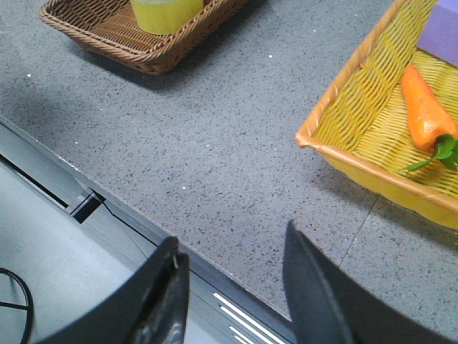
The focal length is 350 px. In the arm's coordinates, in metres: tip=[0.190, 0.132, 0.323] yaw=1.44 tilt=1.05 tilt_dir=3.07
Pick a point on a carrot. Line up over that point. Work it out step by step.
Carrot: at (428, 107)
Where the gripper would land: below the picture
Error right in the picture: about 0.181 m
Error up in the picture: about 0.217 m
Picture right, in the arm's axes = (cos(yaw), sin(yaw)) = (cos(1.44), sin(1.44)) = (0.130, 0.991)
Picture up, in the arm's axes = (-sin(yaw), cos(yaw)) = (-0.991, 0.130)
Move = error right * picture right + error up * picture up = 0.181 * (0.130, 0.991) + 0.217 * (-0.991, 0.130) = (-0.192, 0.208) m
Target = tip + move = (0.190, 0.132) + (-0.192, 0.208) = (-0.002, 0.340) m
Distance to move = sqrt((-0.192)^2 + 0.208^2) = 0.283 m
Lined up to begin with (within 0.02 m)? 0.283 >= 0.02, so no
